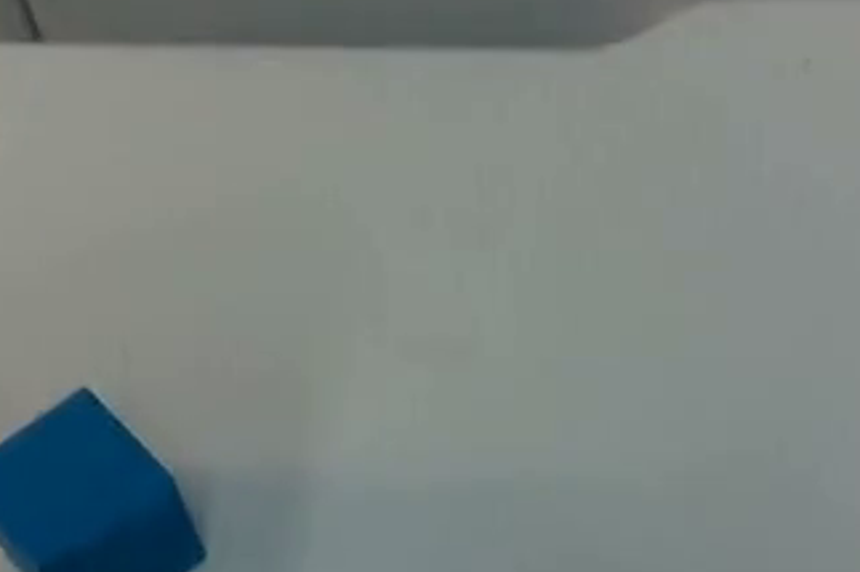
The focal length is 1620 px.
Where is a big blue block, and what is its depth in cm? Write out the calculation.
Pixel: (75, 501)
Opposite edges: (16, 563), (155, 464)
Size in pixels = √((155 − 16)² + (563 − 464)²) = 171 px
Physical size ≈ 5.0 cm
Depth = focal length × physical size ÷ size in pixels = 1620 × 5.0 ÷ 171 = 47.4 cm
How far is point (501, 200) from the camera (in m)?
0.606
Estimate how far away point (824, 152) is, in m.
0.599
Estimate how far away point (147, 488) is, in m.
0.487
